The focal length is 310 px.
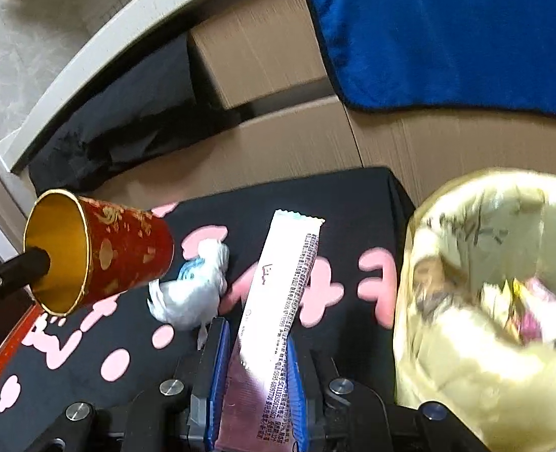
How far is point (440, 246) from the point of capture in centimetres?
22.4

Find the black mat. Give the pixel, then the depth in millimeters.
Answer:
(95, 389), 258 millimeters

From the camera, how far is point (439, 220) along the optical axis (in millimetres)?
240

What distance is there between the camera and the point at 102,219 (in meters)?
0.138

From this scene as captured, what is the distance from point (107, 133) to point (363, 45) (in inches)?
15.96

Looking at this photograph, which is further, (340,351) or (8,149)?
(8,149)

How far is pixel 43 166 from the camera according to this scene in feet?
1.978

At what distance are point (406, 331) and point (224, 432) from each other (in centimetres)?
15.7

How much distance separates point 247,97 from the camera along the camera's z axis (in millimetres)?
395

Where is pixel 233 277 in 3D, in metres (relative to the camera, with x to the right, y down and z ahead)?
(-0.046, 0.054, 0.318)

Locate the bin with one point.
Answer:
[525,308]

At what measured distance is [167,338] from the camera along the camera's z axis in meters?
0.283

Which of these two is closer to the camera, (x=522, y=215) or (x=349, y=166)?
(x=522, y=215)

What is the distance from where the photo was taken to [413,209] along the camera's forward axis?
371 mm

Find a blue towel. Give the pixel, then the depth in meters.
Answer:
(454,24), 0.244 meters

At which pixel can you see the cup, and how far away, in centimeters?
[105, 252], 13.4 centimeters

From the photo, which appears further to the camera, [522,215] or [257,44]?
[257,44]

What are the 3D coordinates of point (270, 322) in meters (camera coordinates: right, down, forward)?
(-0.003, 0.036, 0.112)

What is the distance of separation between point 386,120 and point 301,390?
34.9 centimetres

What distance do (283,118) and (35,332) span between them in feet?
1.852

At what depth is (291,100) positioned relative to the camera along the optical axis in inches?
15.17
